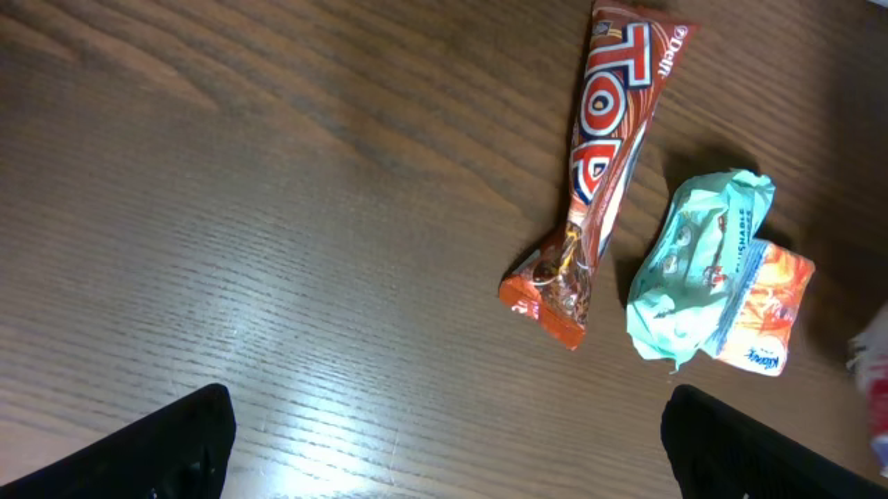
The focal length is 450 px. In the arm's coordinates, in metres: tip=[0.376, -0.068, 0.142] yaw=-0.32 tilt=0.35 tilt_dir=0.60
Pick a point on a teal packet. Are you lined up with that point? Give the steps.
Teal packet: at (686, 282)
Going straight down, the gripper lands at: (384, 263)
Gap right in the picture ~ 0.161 m
Gap up in the picture ~ -0.009 m
Picture right, in the arm's axes = (cos(yaw), sin(yaw)) = (cos(-0.32), sin(-0.32)) = (0.949, -0.315)
Picture up, in the arm's axes = (-sin(yaw), cos(yaw)) = (0.315, 0.949)
Move = gap right * picture right + gap up * picture up = 0.161 * (0.949, -0.315) + (-0.009) * (0.315, 0.949) = (0.150, -0.059) m
New position = tip + move = (0.376, -0.068) + (0.150, -0.059) = (0.526, -0.127) m
Length of the move = sqrt(0.150**2 + (-0.059)**2) = 0.161 m
Lined up (within 0.02 m)? 0.161 >= 0.02, so no
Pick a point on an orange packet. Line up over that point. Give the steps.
Orange packet: at (640, 40)
Going straight down, the gripper lands at: (384, 263)
Gap right in the picture ~ 0.121 m
Gap up in the picture ~ 0.112 m
Picture right, in the arm's axes = (cos(yaw), sin(yaw)) = (cos(-0.32), sin(-0.32)) = (0.949, -0.315)
Picture up, in the arm's axes = (-sin(yaw), cos(yaw)) = (0.315, 0.949)
Move = gap right * picture right + gap up * picture up = 0.121 * (0.949, -0.315) + 0.112 * (0.315, 0.949) = (0.150, 0.068) m
New position = tip + move = (0.376, -0.068) + (0.150, 0.068) = (0.526, 0.000) m
Length of the move = sqrt(0.150**2 + 0.068**2) = 0.165 m
Lined up before the move (within 0.02 m)? 0.165 >= 0.02, so no
